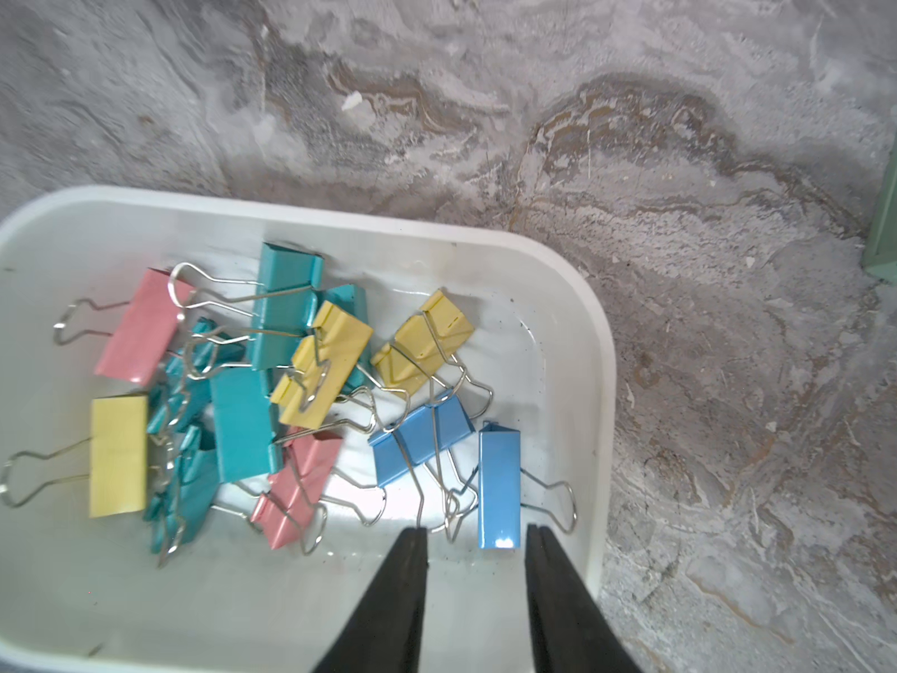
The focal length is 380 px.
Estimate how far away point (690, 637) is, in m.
0.206
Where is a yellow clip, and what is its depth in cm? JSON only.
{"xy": [342, 332], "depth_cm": 17.1}
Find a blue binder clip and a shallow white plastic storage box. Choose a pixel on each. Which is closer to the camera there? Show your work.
Blue binder clip: pixel (245, 414), depth ~ 18.0 cm
Shallow white plastic storage box: pixel (73, 601), depth ~ 15.5 cm
Compare the depths: 15.5 < 18.0
Closer to the camera: shallow white plastic storage box
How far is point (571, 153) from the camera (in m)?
0.216
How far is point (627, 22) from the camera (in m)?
0.220
